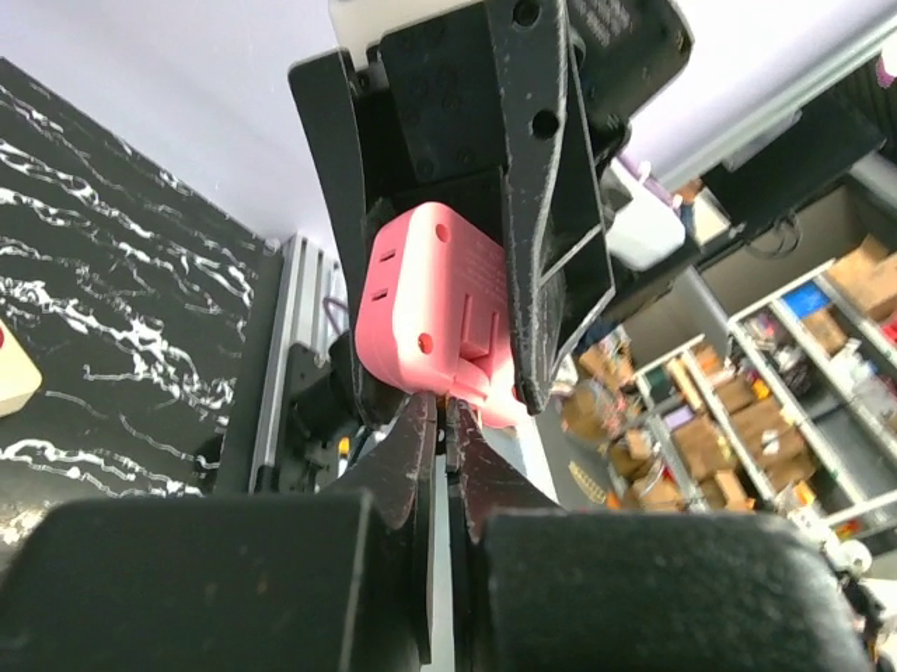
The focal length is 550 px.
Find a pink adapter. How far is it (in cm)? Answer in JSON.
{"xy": [430, 329], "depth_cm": 14.8}
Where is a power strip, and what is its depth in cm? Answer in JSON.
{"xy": [20, 377], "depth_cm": 34.8}
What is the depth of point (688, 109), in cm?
70.6
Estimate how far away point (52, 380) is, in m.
0.39
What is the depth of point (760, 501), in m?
3.35
